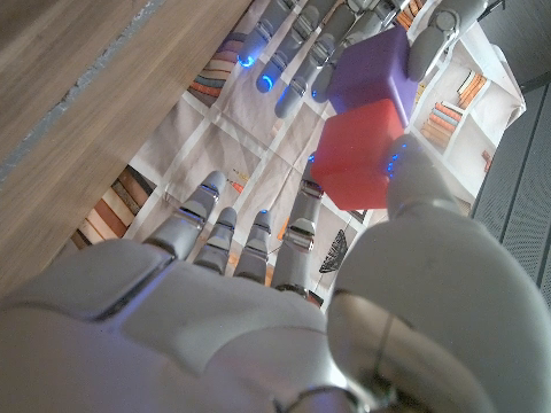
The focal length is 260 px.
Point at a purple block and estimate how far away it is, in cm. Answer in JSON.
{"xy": [371, 79], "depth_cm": 14.5}
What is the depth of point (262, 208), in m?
0.579
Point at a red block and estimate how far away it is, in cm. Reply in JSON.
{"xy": [361, 132], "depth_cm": 13.0}
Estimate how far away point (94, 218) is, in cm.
46.8
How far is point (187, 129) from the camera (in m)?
0.540
